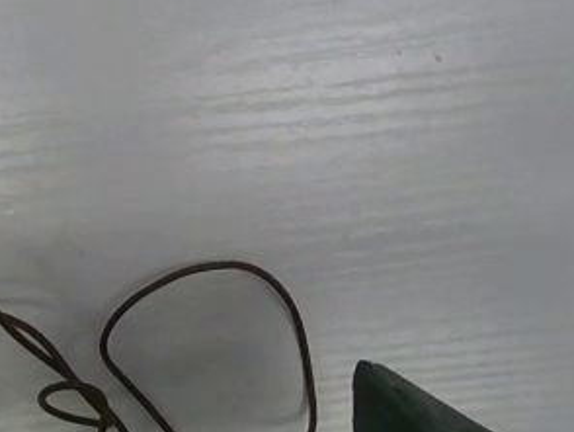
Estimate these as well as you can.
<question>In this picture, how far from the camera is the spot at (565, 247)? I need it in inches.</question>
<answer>roughly 8.1 in</answer>
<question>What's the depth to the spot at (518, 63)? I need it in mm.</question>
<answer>roughly 200 mm</answer>
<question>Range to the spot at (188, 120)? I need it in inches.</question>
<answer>roughly 7.3 in</answer>
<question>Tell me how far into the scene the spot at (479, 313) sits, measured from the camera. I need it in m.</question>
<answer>roughly 0.203 m</answer>
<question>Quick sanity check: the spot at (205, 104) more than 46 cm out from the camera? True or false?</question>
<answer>false</answer>
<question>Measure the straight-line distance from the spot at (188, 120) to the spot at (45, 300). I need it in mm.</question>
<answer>roughly 55 mm</answer>
